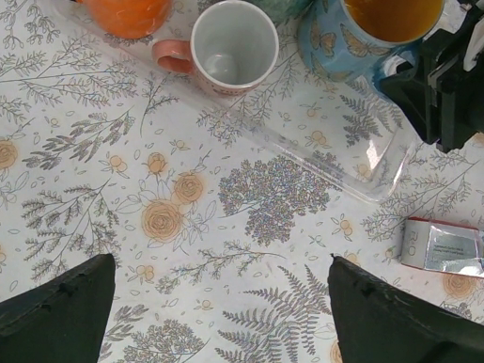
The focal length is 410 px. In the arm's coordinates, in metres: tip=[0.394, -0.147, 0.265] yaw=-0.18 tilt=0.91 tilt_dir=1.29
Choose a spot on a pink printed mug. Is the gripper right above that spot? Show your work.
Pink printed mug: at (226, 55)
Going straight down, the gripper lands at: (187, 239)
Error right in the picture ≈ 0.037 m
Error up in the picture ≈ 0.181 m
Picture right, in the arm's axes = (cos(yaw), sin(yaw)) = (cos(-0.18), sin(-0.18)) = (0.984, -0.179)
Picture up, in the arm's axes = (-sin(yaw), cos(yaw)) = (0.179, 0.984)
Move = error right · picture right + error up · picture up = 0.037 · (0.984, -0.179) + 0.181 · (0.179, 0.984) = (0.069, 0.171) m
Target = tip + move = (0.394, -0.147) + (0.069, 0.171) = (0.463, 0.024) m
Length of the move = √(0.069² + 0.171²) = 0.184 m
Lined up (within 0.02 m)? 0.184 ≥ 0.02, so no
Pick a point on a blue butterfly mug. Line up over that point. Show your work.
Blue butterfly mug: at (346, 46)
Going straight down, the gripper lands at: (187, 239)
Error right in the picture ≈ 0.122 m
Error up in the picture ≈ 0.159 m
Picture right, in the arm's axes = (cos(yaw), sin(yaw)) = (cos(-0.18), sin(-0.18)) = (0.984, -0.179)
Picture up, in the arm's axes = (-sin(yaw), cos(yaw)) = (0.179, 0.984)
Move = error right · picture right + error up · picture up = 0.122 · (0.984, -0.179) + 0.159 · (0.179, 0.984) = (0.149, 0.135) m
Target = tip + move = (0.394, -0.147) + (0.149, 0.135) = (0.543, -0.012) m
Length of the move = √(0.149² + 0.135²) = 0.201 m
Already lined up (within 0.02 m)? 0.201 ≥ 0.02, so no
